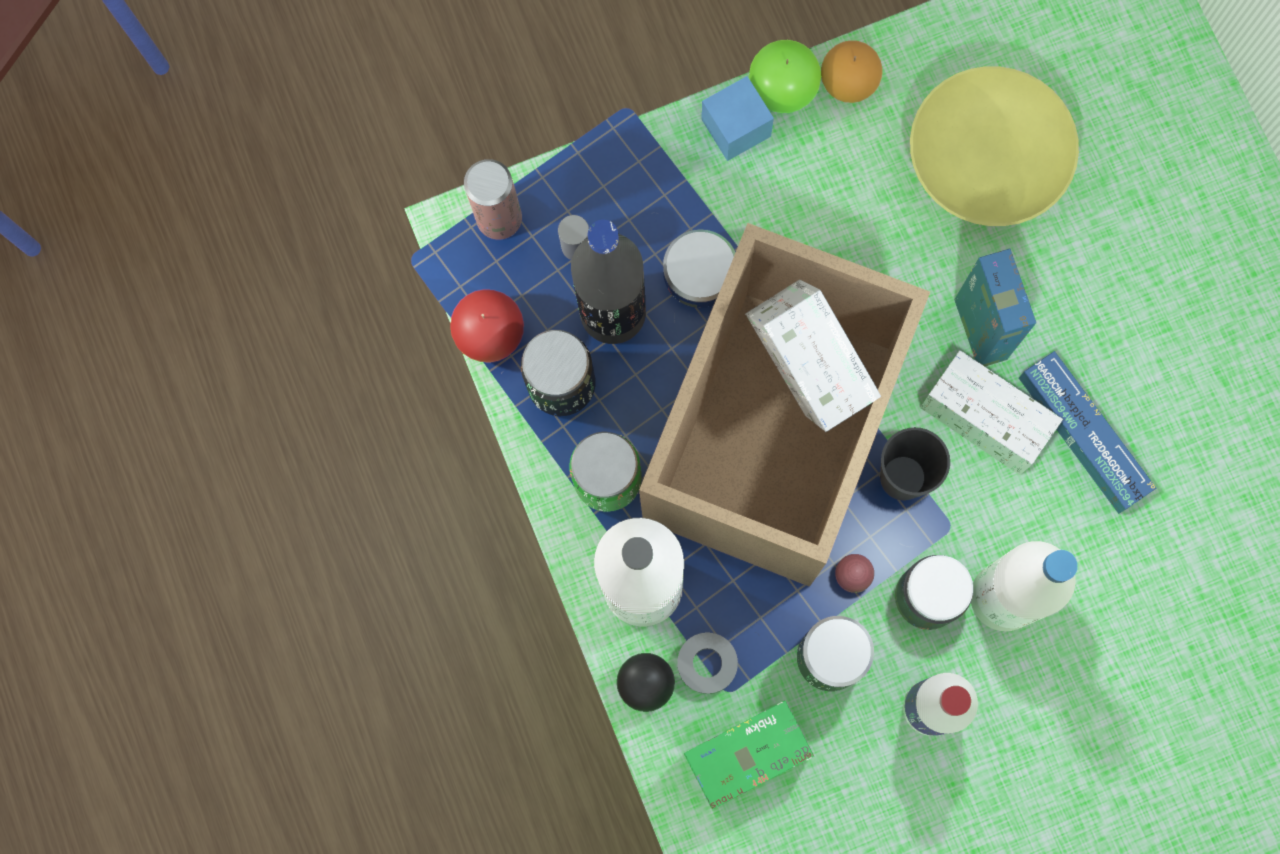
Estimate how far from the lens the jar seen at column 606, row 471 is.
Answer:
1.93 m
Depth of the bottle seen at column 640, row 571 from the viewer?
Answer:
1.72 m
Estimate how far from the lens the bowl seen at column 994, row 146 is.
Answer:
2.09 m
Check: the box seen at column 748, row 755 nearer than 3 m to camera?
Answer:
yes
